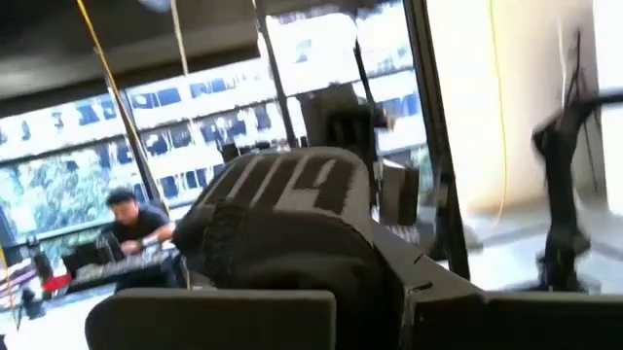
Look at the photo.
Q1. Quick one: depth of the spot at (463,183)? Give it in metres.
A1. 3.110 metres

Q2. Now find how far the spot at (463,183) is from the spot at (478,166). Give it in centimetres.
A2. 21.3 centimetres

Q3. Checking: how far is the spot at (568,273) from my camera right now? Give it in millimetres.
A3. 708 millimetres

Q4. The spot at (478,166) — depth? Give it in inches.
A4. 121.5 inches

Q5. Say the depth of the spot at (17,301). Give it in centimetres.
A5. 201.6 centimetres

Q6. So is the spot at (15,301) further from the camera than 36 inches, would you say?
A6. yes

